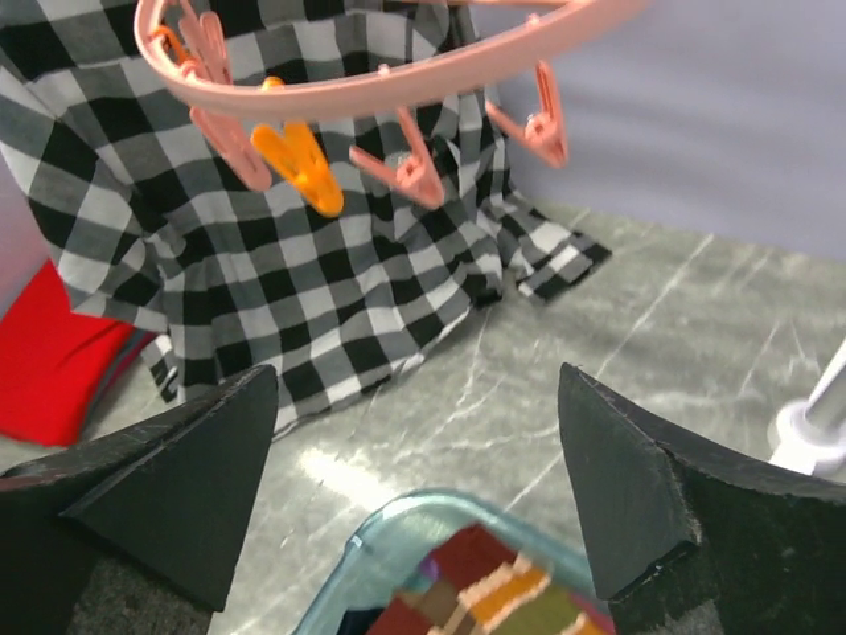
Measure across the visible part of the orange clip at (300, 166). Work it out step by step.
Physical size ≈ 2.5 cm
Opposite edges: (286, 181), (319, 148)
Size in the image = √((319 − 286)² + (181 − 148)²) = 47 px
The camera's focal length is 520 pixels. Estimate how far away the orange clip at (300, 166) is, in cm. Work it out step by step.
Depth = focal length × physical size ÷ size in the image = 520 × 2.5 ÷ 47 = 27.7 cm
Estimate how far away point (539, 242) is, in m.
0.65
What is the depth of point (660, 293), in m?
0.58
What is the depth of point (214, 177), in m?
0.54
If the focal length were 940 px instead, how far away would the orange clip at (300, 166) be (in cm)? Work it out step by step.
Depth = focal length × physical size ÷ size in the image = 940 × 2.5 ÷ 47 = 50.0 cm
